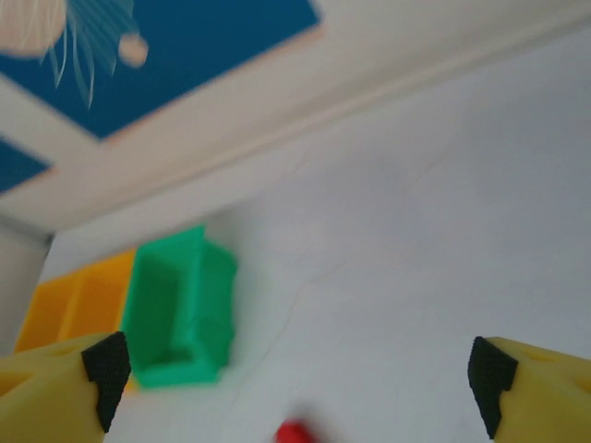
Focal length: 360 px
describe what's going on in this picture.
it's a blurry view of a pale, whitish surface with a green container and an orange one next to it on the left, and a small red object near the bottom. dark blue panels with a light pattern are at the top left, and the yellow and black gripper fingers show in the bottom corners.
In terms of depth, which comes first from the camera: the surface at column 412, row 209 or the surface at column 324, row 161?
The surface at column 412, row 209 is nearer the lens.
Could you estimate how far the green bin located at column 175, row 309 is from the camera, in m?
Looks like 0.516m.
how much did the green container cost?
i can't tell its price from a photo.
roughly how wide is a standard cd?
about 12 cm across
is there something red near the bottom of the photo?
yes, there's a small red object there.
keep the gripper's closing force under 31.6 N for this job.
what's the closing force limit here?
31.6 N
